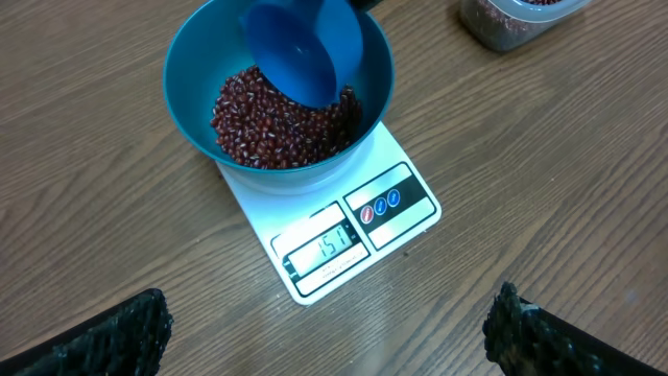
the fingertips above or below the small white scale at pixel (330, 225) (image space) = below
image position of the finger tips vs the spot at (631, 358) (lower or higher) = higher
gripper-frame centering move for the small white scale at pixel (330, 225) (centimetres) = 0.4 left / 8.5 down
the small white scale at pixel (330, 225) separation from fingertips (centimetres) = 19.8
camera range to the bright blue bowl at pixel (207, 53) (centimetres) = 28.1
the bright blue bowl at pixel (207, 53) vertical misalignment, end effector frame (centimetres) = 5.0 up
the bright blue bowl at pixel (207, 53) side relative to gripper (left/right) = left
